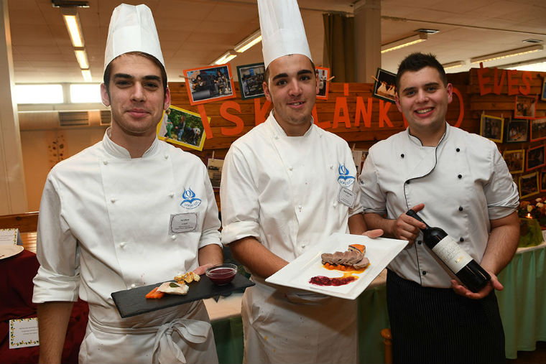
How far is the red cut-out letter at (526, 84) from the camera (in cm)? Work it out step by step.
Endpoints: (527, 71), (524, 95)
Physical span ~ 28.4 cm
Apparent span = sqrt((527 - 524)**2 + (95 - 71)**2) = 24 px
Focal length ~ 370 px
Distance = focal length * physical span / apparent span = 370 * 28.4 / 24 = 437.8 cm
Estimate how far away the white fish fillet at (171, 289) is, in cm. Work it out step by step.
Endpoints: (157, 287), (188, 289)
Physical span ~ 9.8 cm
Apparent span = sqrt((188 - 157)**2 + (289 - 287)**2) = 31 px
Distance = focal length * physical span / apparent span = 370 * 9.8 / 31 = 117.0 cm
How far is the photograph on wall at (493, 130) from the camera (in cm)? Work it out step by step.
Endpoints: (492, 115), (492, 141)
Physical span ~ 27.8 cm
Apparent span = 141 - 115 = 26 px
Distance = focal length * physical span / apparent span = 370 * 27.8 / 26 = 395.6 cm
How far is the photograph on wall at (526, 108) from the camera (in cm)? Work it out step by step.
Endpoints: (525, 95), (525, 119)
Physical span ~ 27.7 cm
Apparent span = 119 - 95 = 24 px
Distance = focal length * physical span / apparent span = 370 * 27.7 / 24 = 427.0 cm
